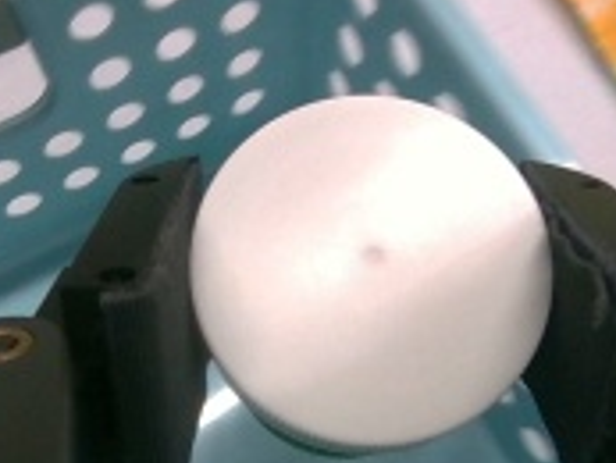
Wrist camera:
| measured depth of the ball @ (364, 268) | 3 inches |
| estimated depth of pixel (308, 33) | 7 inches |
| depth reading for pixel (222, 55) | 7 inches |
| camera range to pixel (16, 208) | 7 inches |
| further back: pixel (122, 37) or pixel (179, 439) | pixel (122, 37) |
